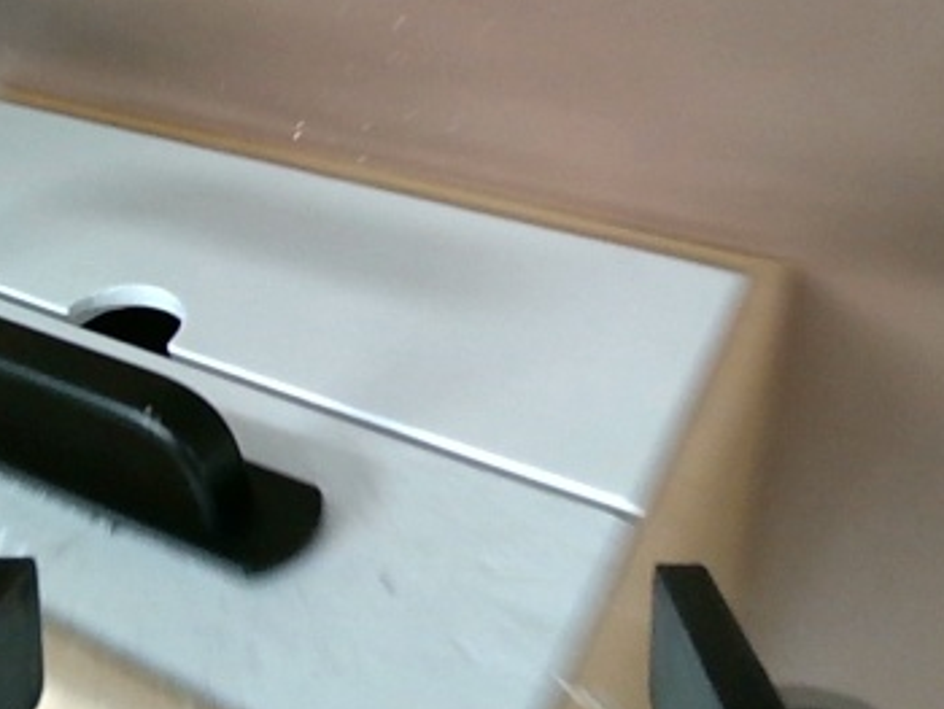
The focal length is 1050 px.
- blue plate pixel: not in view
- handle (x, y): (17, 405)
